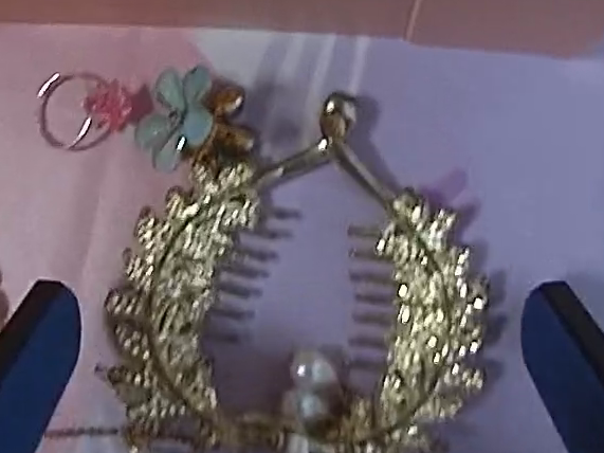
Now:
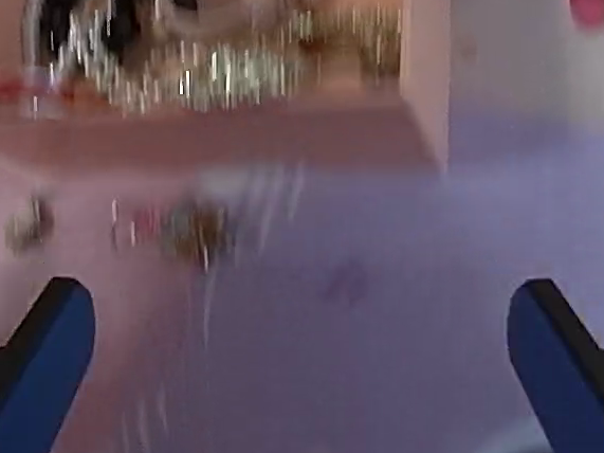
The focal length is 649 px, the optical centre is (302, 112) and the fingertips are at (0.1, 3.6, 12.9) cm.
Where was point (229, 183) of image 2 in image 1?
[240, 52]
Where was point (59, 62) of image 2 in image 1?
out of view
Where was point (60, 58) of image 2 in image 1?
out of view
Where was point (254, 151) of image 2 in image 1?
[283, 7]
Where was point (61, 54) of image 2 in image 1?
out of view
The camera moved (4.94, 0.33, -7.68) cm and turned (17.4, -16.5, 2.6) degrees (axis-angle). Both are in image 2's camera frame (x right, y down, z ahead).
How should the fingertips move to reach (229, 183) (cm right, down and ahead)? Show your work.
In image 1: (240, 52)
Lens distortion: small
Without the rotation = (240, 52) rotated by (-17.4, 16.5, -2.6) degrees = (433, 252)
Disparity in x = 433 - 229 = 204 px
Pixels from centre = 433 - 302 = 131 px
Depth = (focal length * move right - pixels from centre * move ahead) / disparity = (649 * 4.94 - 131 * (-7.68)) / 204 = (3206.06 - (-1006.08)) / 204 = 4212.14 / 204 = 20.6 cm
Right of the camera = (x - centre x) * depth / focal length = (229 - 302) * 20.6 / 649 = -2.3 cm
Down from the camera = (y - centre y) * depth / focal length = (183 - 112) * 20.6 / 649 = 2.3 cm
Offset = (right, down, depth) - fingertips = (-2.3, 2.3, 20.6) - (0.1, 3.6, 12.9) = (-2.4, -1.3, 7.7) cm
Between the fingers? no
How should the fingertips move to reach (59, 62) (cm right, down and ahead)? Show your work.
In image 1: out of view, so can't triangulate
Depth: about 23.0 cm
Right of the camera: about -9.1 cm
Down from the camera: about -1.8 cm
Offset = (right, down, depth) - fingertips = (-9.1, -1.8, 23.0) - (0.1, 3.6, 12.9) = (-9.2, -5.4, 10.1) cm
Between the fingers? no
